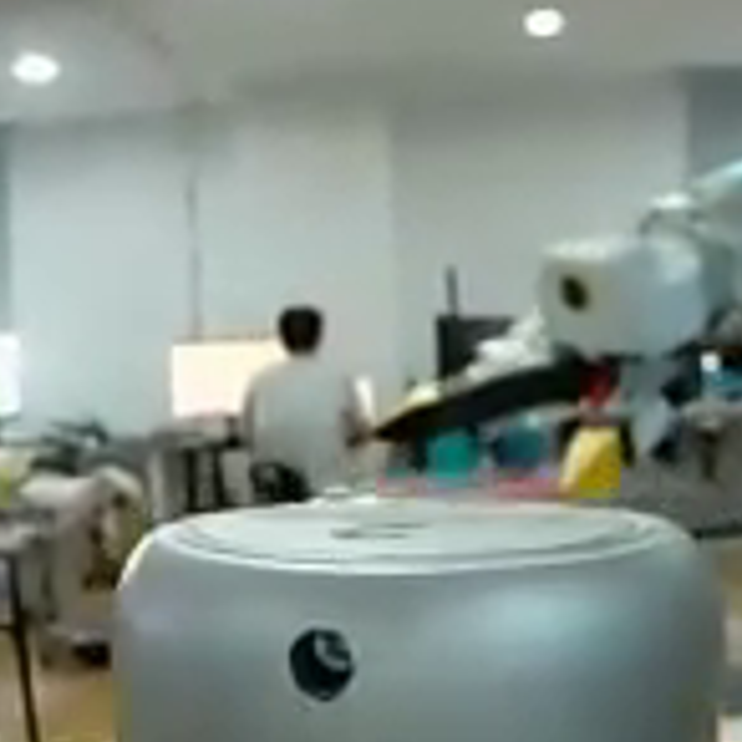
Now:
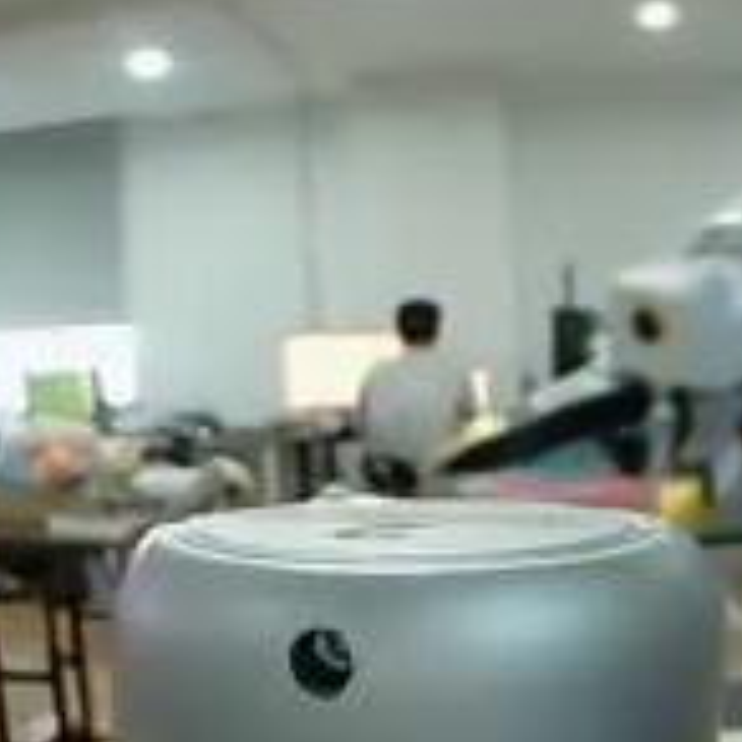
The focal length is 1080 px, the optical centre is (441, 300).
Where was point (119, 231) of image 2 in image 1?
[5, 238]
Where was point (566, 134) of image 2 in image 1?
[452, 142]
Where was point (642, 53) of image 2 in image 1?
[530, 61]
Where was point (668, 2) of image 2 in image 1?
[556, 10]
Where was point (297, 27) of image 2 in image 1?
[185, 33]
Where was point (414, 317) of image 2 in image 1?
[296, 324]
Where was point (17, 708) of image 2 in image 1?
out of view
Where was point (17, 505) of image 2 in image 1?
out of view
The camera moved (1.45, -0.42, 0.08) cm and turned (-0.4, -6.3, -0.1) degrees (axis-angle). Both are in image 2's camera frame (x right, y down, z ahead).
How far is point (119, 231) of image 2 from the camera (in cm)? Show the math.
Match in image 1: (5, 238)
Lens distortion: too large to triangulate
Estimated depth ≈ 516.9 cm
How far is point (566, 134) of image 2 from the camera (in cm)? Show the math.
Match in image 1: (452, 142)
Lens distortion: small
With the camera's turn undone = (452, 142) rotated by (0.4, 6.3, 0.1) degrees = (572, 133)
Parallax in x = 572 − 566 = 6 px, too small to triangulate
Estimated depth ≈ 516.5 cm
